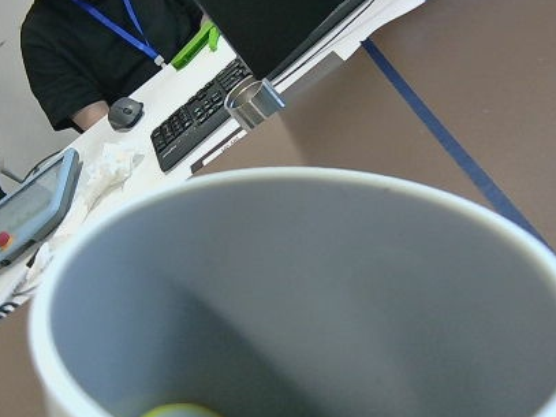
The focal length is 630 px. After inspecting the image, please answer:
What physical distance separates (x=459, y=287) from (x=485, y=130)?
35.2 cm

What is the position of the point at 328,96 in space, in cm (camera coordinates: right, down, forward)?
(5.0, -11.1, 62.2)

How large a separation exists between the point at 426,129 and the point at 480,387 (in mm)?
389

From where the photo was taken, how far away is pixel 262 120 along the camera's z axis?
2.196 feet

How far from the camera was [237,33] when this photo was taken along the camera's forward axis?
63.2cm

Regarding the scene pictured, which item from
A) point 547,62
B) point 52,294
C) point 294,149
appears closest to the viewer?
point 52,294

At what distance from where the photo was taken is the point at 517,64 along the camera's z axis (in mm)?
484

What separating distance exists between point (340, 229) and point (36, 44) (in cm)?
148.1

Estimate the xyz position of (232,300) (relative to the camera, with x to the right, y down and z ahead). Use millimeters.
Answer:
(-10, 21, 144)

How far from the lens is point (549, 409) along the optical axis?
100 millimetres

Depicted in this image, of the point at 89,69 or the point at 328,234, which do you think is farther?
the point at 89,69

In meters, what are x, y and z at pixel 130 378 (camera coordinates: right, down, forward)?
(-0.030, 0.034, 0.127)

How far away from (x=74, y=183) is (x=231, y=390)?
1.096 m

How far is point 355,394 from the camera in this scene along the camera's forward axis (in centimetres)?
15.4

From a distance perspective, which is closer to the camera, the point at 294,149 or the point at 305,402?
the point at 305,402

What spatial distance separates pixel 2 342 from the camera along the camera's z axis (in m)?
0.712

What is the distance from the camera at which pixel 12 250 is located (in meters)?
1.106

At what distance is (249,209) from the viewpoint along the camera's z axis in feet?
0.453

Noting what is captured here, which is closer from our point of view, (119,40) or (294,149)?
(294,149)

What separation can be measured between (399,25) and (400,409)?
53.8cm

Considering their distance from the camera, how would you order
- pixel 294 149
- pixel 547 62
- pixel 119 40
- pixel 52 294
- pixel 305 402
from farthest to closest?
1. pixel 119 40
2. pixel 294 149
3. pixel 547 62
4. pixel 305 402
5. pixel 52 294

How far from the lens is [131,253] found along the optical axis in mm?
122

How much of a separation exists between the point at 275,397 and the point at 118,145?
1076 mm
